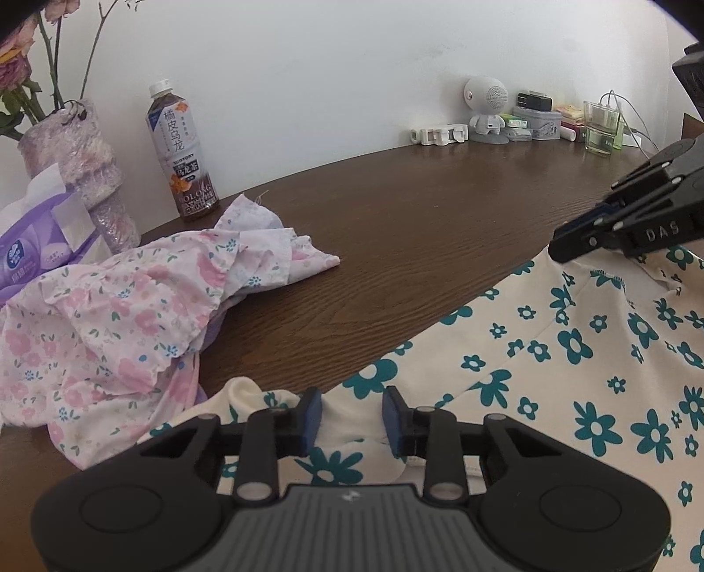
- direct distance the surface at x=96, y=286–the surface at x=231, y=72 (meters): 0.384
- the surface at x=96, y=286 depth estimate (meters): 0.173
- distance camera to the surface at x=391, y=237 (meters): 0.299
